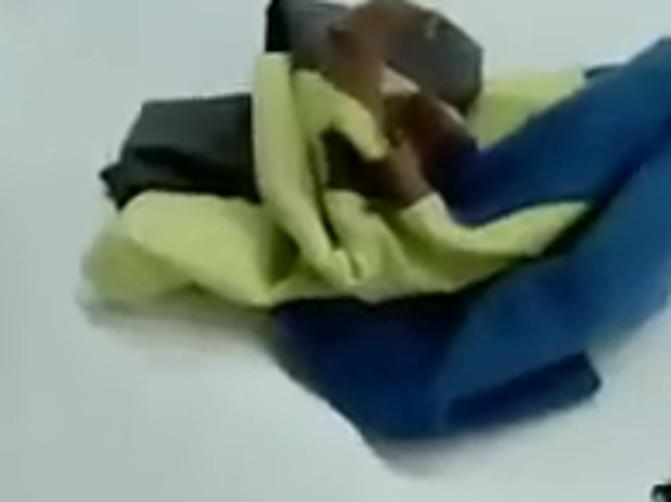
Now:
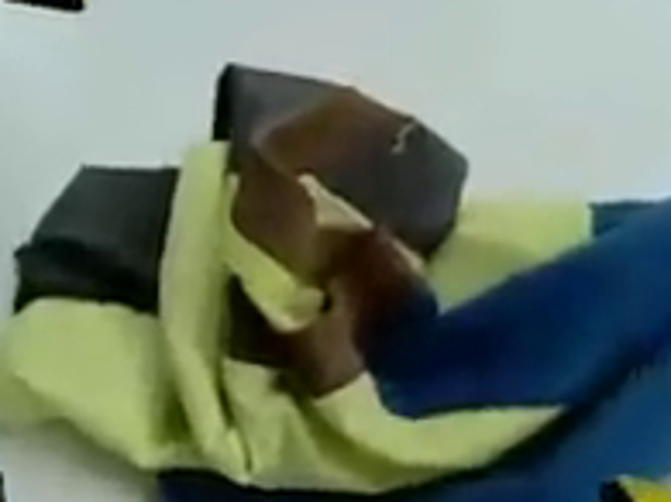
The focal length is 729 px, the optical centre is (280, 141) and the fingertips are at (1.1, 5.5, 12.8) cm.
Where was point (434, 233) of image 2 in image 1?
[467, 94]
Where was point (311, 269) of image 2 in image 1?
[381, 122]
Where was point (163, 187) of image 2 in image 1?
[227, 105]
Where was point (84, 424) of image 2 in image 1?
[206, 280]
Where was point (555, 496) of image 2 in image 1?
[593, 271]
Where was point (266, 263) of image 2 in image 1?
[355, 105]
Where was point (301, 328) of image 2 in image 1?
[384, 156]
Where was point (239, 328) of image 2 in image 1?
[334, 166]
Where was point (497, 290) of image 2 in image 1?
[521, 127]
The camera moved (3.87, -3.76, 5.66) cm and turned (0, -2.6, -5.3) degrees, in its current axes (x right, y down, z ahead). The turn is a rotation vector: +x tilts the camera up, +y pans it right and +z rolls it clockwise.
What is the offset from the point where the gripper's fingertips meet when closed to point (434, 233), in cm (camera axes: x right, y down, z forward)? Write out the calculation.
Same point in image 1: (467, 94)
Lens distortion: small
Corrected for the turn = (467, 94) rotated by (0, 2.6, 5.3) degrees = (506, 113)
Parallax in y = 113 - 233 = -120 px
Pixels from centre = 113 - 141 = -28 px
Depth = (focal length * move down - pixels from centre * move ahead) / parallax = (729 * (-3.76) - (-28) * 5.66) / (-120) = (-2741.04 - (-158.48)) / (-120) = -2582.56 / (-120) = 21.5 cm
Right of the camera = (x - centre x) * depth / focal length = (434 - 280) * 21.5 / 729 = 4.5 cm
Down from the camera = (y - centre y) * depth / focal length = (233 - 141) * 21.5 / 729 = 2.7 cm
From the fingertips = (right, down, depth) - fingertips = (4.5, 2.7, 21.5) - (1.1, 5.5, 12.8) = (3.4, -2.8, 8.7) cm
If I closed now, would that point be between the fingertips? no
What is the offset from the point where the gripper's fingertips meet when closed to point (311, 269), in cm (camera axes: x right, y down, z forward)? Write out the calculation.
Same point in image 1: (381, 122)
Lens distortion: small
Corrected for the turn = (381, 122) rotated by (0, 2.6, 5.3) degrees = (416, 133)
Parallax in y = 133 - 269 = -136 px
Pixels from centre = 133 - 141 = -8 px
Depth = (focal length * move down - pixels from centre * move ahead) / parallax = (729 * (-3.76) - (-8) * 5.66) / (-136) = (-2741.04 - (-45.28)) / (-136) = -2695.76 / (-136) = 19.8 cm
Right of the camera = (x - centre x) * depth / focal length = (311 - 280) * 19.8 / 729 = 0.8 cm
Down from the camera = (y - centre y) * depth / focal length = (269 - 141) * 19.8 / 729 = 3.5 cm
From the fingertips = (right, down, depth) - fingertips = (0.8, 3.5, 19.8) - (1.1, 5.5, 12.8) = (-0.3, -2.0, 7.0) cm
If I closed now, would that point be between the fingertips? no
